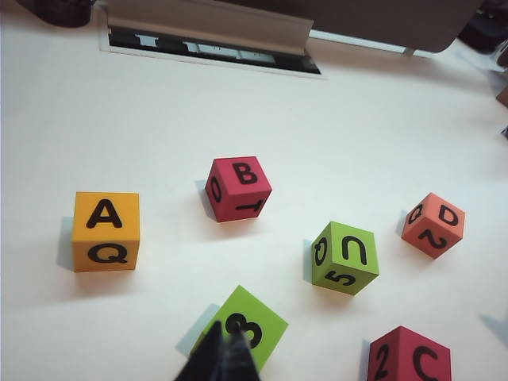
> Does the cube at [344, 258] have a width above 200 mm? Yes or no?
No.
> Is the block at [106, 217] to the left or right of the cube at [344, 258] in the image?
left
